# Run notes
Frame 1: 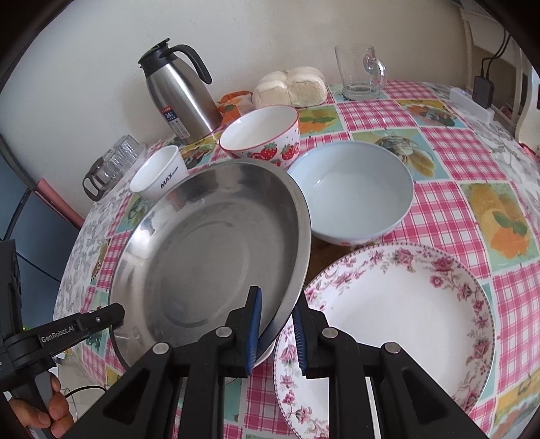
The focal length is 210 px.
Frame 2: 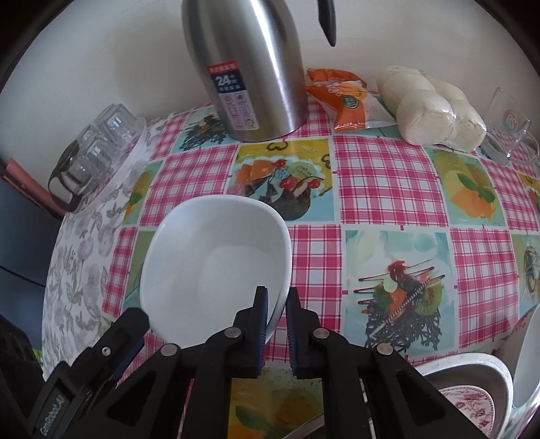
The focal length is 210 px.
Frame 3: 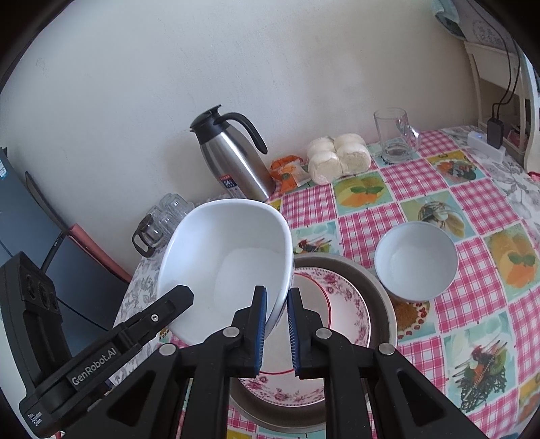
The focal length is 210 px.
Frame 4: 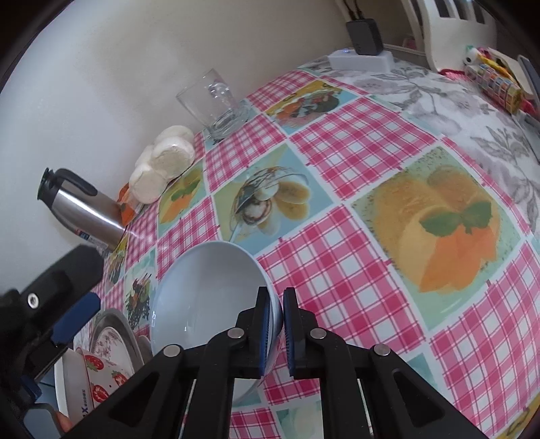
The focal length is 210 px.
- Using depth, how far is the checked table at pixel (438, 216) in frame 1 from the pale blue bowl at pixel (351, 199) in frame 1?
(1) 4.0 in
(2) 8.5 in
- (1)
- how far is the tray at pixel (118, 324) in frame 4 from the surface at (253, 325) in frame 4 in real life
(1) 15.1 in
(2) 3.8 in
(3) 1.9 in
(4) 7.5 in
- (4)
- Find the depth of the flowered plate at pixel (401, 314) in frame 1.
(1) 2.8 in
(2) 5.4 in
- (2)
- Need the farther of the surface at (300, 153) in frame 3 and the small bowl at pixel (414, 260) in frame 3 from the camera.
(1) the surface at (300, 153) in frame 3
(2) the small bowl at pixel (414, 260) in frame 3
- (1)
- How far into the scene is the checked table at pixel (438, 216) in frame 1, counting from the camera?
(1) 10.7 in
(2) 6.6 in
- (2)
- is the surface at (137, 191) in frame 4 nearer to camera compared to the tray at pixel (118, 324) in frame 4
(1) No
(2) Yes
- (1)
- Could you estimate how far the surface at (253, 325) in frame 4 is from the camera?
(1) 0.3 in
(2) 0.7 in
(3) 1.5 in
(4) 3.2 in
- (4)
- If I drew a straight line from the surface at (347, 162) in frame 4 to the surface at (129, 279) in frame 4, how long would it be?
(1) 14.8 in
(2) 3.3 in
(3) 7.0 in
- (1)
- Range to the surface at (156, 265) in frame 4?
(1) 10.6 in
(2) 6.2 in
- (1)
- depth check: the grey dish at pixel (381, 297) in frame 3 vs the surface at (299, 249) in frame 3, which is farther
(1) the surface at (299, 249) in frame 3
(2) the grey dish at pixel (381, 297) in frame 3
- (1)
